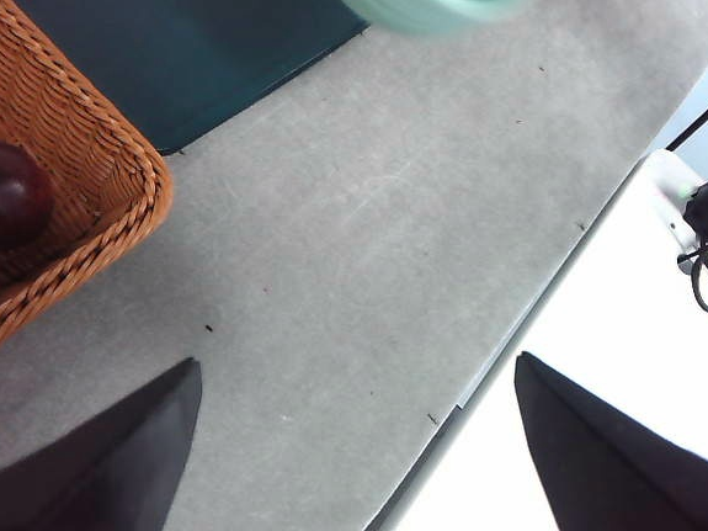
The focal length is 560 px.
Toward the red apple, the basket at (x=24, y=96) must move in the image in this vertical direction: down.
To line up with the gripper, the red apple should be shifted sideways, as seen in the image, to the right.
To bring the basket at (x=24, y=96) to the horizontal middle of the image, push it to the right.
